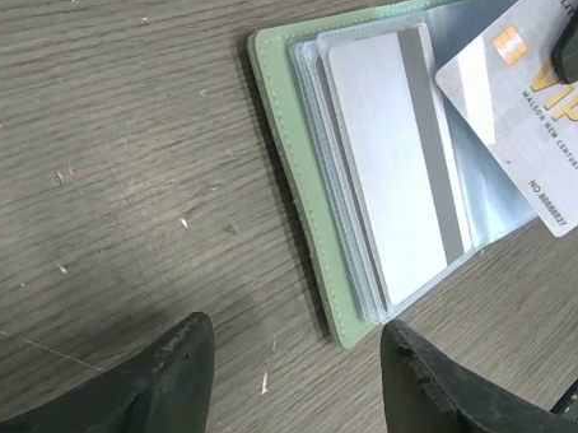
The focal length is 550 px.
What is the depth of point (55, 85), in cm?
13.0
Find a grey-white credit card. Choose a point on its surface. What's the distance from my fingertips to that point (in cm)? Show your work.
Where the fingertips would meet: at (294, 330), depth ≈ 14.9 cm
Grey-white credit card: at (381, 66), depth ≈ 17.9 cm
Ahead = object depth - fingertip depth = 17.9 - 14.9 = 3.0 cm
Right of the fingertips ≈ 2.8 cm
Down from the fingertips ≈ -8.2 cm
Distance = √(ahead² + right² + down²) = √(3.0² + 2.8² + (-8.2)²) = 9.2 cm
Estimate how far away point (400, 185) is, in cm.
18.5
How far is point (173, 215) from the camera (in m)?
0.151
